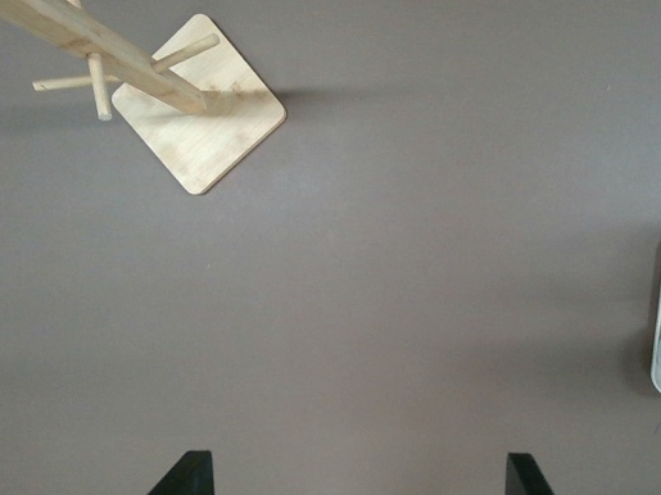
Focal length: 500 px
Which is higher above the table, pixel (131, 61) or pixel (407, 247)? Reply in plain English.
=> Of pixel (131, 61) and pixel (407, 247), pixel (131, 61) is higher.
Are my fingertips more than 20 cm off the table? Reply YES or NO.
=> YES
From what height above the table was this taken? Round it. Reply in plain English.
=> The camera is 63 cm above the table.
